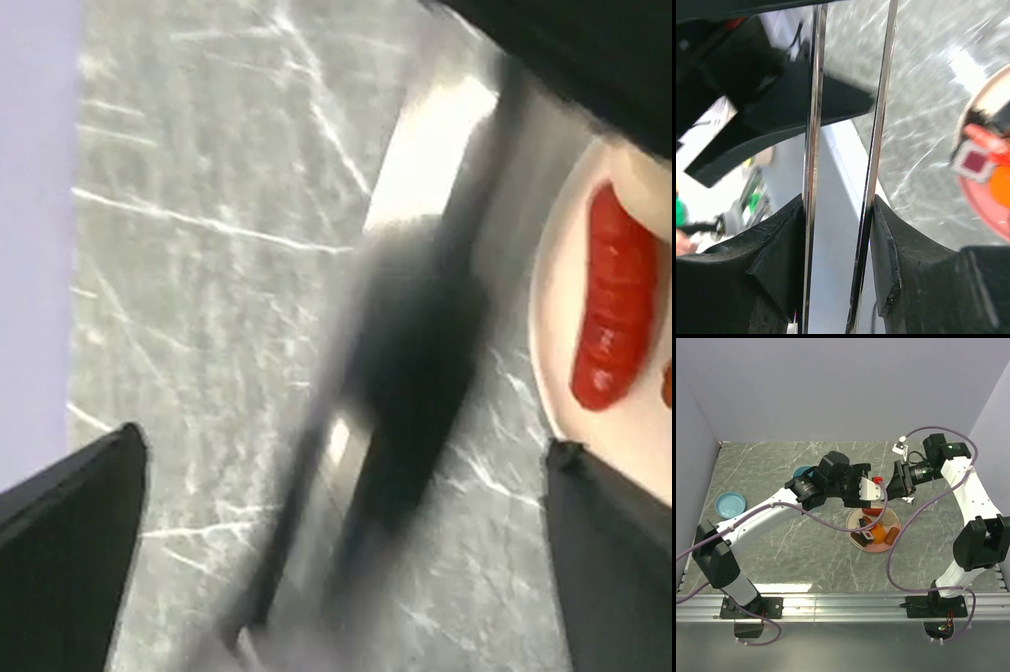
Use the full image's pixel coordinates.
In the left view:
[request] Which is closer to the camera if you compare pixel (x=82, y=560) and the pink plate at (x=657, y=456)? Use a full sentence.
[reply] Of pixel (x=82, y=560) and the pink plate at (x=657, y=456), the shallower in depth is pixel (x=82, y=560).
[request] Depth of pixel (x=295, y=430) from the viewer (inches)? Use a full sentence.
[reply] Looking through the camera, pixel (x=295, y=430) is about 18.8in away.
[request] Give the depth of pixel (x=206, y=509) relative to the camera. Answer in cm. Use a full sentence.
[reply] The camera sees pixel (x=206, y=509) at a depth of 51.8cm.
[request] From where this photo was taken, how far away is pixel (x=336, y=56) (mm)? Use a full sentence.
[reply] Along the camera's viewing axis, pixel (x=336, y=56) is 474mm out.
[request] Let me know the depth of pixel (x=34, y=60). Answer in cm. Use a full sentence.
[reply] From the lens, pixel (x=34, y=60) is about 60.2cm away.
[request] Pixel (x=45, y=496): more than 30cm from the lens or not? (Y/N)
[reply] N
